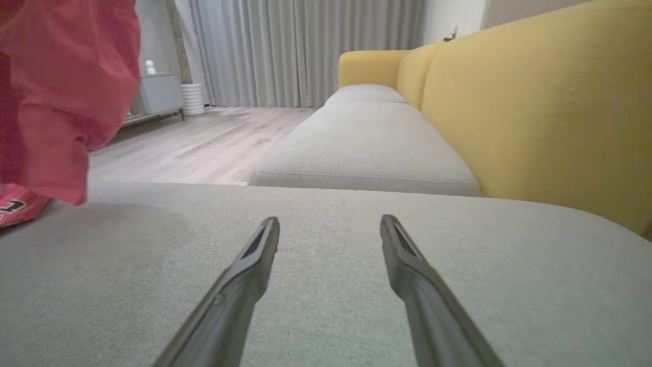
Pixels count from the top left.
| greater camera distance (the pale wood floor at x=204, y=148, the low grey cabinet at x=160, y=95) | the low grey cabinet |
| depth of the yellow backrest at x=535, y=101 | 0.46 m |
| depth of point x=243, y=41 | 3.28 m |
